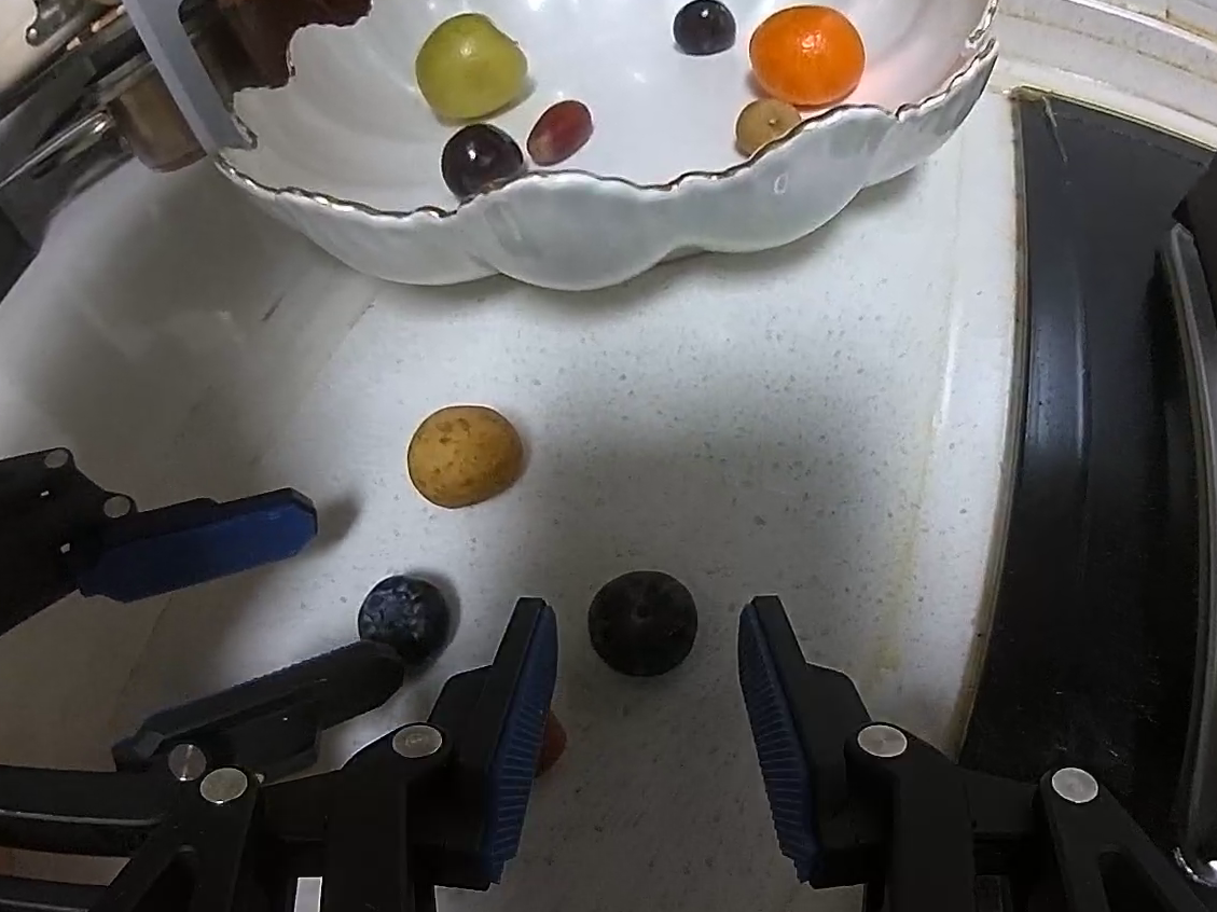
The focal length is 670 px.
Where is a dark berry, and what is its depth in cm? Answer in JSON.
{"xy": [644, 620], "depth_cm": 13.0}
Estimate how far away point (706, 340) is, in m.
0.185
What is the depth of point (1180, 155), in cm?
20.5
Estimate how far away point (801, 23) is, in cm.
20.9
